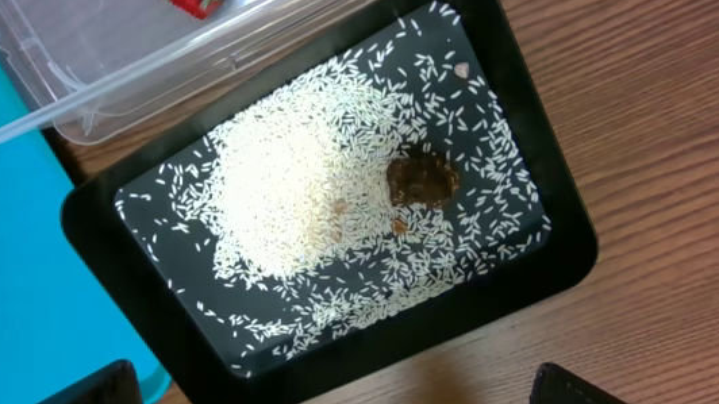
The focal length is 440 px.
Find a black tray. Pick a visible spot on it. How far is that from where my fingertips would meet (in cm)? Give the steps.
Where the fingertips would meet: pixel (331, 386), depth ≈ 9.5 cm
Black tray: pixel (235, 400), depth ≈ 31.6 cm
Ahead = object depth - fingertip depth = 31.6 - 9.5 = 22.1 cm
Right of the fingertips ≈ -7.0 cm
Down from the fingertips ≈ 9.2 cm
Distance = √(ahead² + right² + down²) = √(22.1² + (-7.0)² + 9.2²) = 24.9 cm
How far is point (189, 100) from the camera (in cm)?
26.9
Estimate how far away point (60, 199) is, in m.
0.295
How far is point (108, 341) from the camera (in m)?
0.327
